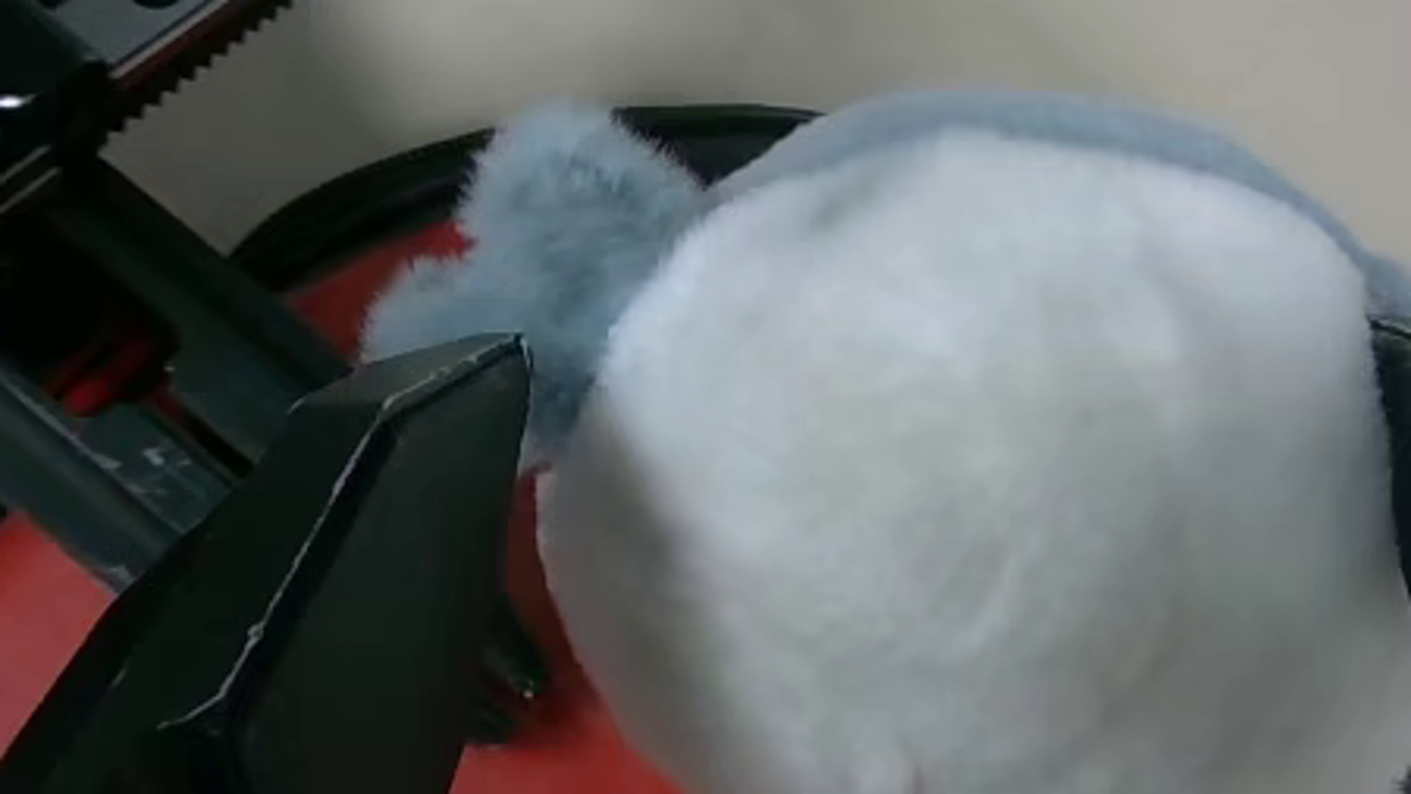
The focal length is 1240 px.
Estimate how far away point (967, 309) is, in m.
0.086
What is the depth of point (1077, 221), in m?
0.090
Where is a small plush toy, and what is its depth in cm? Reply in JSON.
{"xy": [967, 522], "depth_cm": 8.4}
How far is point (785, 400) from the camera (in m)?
0.088
